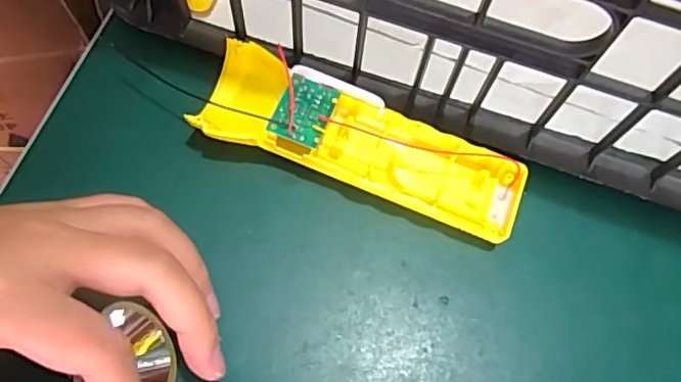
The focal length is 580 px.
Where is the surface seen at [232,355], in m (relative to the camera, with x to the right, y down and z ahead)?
(-0.049, 0.075, 0.262)

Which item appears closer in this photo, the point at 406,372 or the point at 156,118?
the point at 406,372

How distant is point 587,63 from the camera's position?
0.776 feet

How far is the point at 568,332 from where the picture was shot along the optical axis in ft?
0.905

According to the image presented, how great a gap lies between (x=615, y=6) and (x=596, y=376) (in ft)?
0.543

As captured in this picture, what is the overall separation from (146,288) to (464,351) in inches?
5.89

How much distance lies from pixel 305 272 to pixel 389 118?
8.7cm

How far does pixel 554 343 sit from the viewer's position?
0.274m

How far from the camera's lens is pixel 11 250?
189 millimetres

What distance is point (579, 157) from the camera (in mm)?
299

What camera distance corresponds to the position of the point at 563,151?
0.981 ft

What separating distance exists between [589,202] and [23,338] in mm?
256

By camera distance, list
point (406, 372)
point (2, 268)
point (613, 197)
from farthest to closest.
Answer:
point (613, 197) → point (406, 372) → point (2, 268)

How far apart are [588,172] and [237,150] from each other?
0.180 m

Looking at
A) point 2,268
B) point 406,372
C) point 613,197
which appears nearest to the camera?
point 2,268

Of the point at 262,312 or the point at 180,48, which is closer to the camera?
the point at 262,312

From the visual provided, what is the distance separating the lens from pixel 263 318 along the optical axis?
0.885ft

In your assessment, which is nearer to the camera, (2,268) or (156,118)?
(2,268)

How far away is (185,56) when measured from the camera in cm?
31.3

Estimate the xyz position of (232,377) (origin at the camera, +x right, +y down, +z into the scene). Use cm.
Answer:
(-4.8, 8.4, 25.9)

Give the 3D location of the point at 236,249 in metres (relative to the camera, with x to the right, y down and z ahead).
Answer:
(-0.051, 0.029, 0.282)

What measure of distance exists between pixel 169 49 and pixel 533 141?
0.200 m

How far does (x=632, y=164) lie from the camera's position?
29.7 cm
